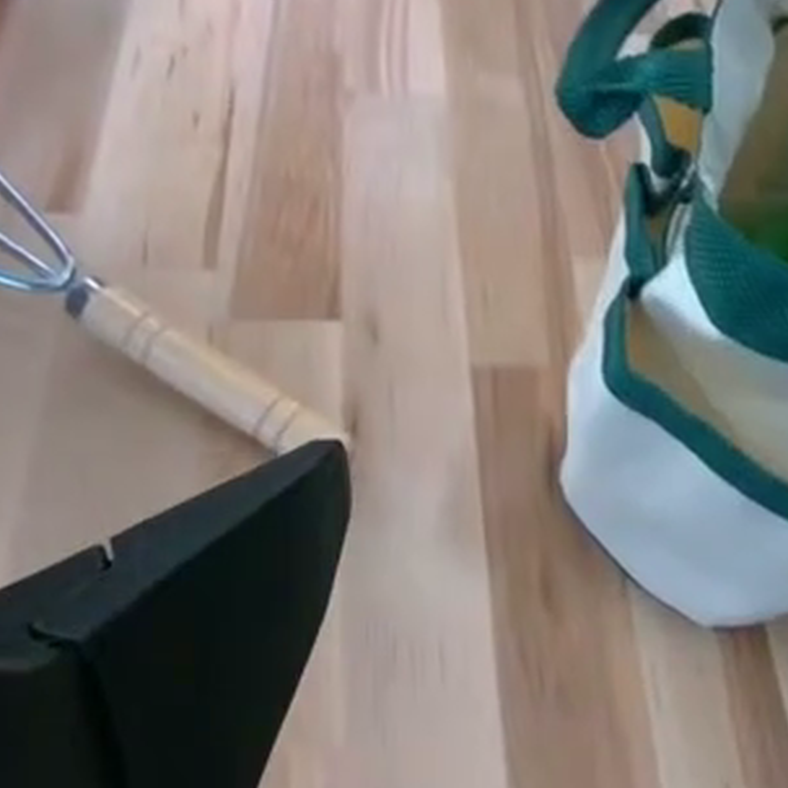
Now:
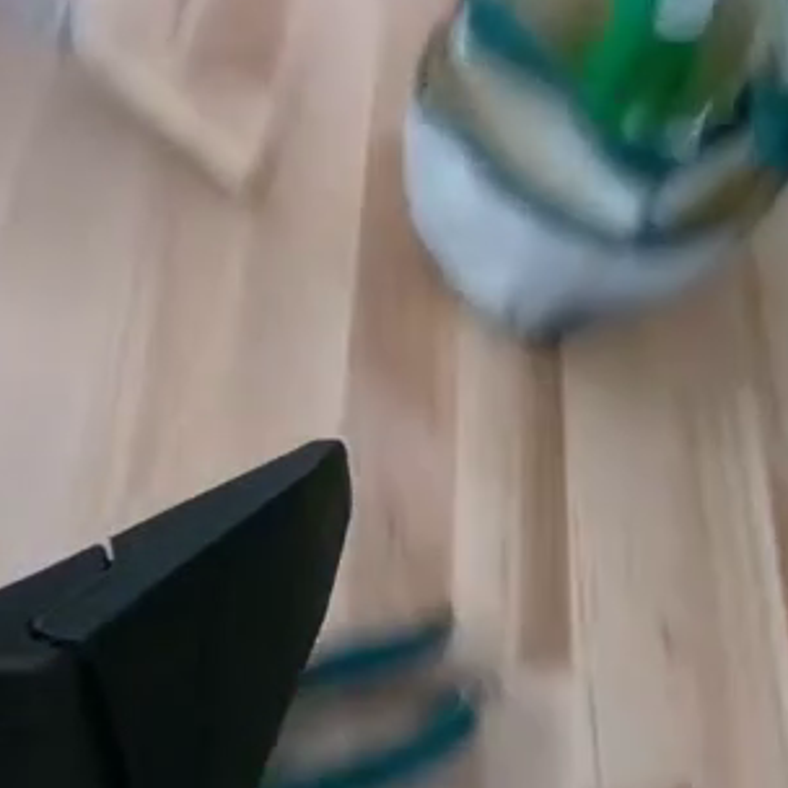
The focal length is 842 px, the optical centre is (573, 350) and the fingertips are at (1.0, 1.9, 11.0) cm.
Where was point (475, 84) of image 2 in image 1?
[700, 362]
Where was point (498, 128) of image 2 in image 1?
[745, 417]
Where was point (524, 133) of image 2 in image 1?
[786, 422]
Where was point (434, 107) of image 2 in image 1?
[629, 380]
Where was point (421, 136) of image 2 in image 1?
[607, 413]
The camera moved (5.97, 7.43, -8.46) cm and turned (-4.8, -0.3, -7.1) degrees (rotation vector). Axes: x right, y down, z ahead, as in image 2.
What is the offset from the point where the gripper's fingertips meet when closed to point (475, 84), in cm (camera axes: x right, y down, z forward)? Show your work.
Match in image 1: (700, 362)
Lens distortion: small
Without the rotation = (700, 362) rotated by (4.8, 0.3, 7.1) degrees = (707, 307)
Shift in x = 707 - 475 = 232 px
Pixels from centre = 707 - 573 = 134 px
Depth = (focal length × move right - pixels from centre × move ahead) / shift = (842 × 5.97 - 134 × (-8.46)) / 232 = (5026.74 - (-1133.64)) / 232 = 6160.38 / 232 = 26.6 cm
Right of the camera = (x - centre x) × depth / focal length = (475 - 573) × 26.6 / 842 = -3.1 cm
Down from the camera = (y - centre y) × depth / focal length = (84 - 350) × 26.6 / 842 = -8.4 cm
From the fingertips = (right, down, depth) - fingertips = (-3.1, -8.4, 26.6) - (1.0, 1.9, 11.0) = (-4.1, -10.3, 15.6) cm
Between the fingers? no
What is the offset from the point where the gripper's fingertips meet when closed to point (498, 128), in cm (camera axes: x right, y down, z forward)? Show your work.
Match in image 1: (745, 417)
Lens distortion: small
Without the rotation = (745, 417) rotated by (4.8, 0.3, 7.1) degrees = (744, 367)
Shift in x = 744 - 498 = 246 px
Pixels from centre = 744 - 573 = 171 px
Depth = (focal length × move right - pixels from centre × move ahead) / shift = (842 × 5.97 - 171 × (-8.46)) / 246 = (5026.74 - (-1446.66)) / 246 = 6473.4 / 246 = 26.3 cm
Right of the camera = (x - centre x) × depth / focal length = (498 - 573) × 26.3 / 842 = -2.3 cm
Down from the camera = (y - centre y) × depth / focal length = (128 - 350) × 26.3 / 842 = -6.9 cm
From the fingertips = (right, down, depth) - fingertips = (-2.3, -6.9, 26.3) - (1.0, 1.9, 11.0) = (-3.3, -8.8, 15.3) cm
Between the fingers? no
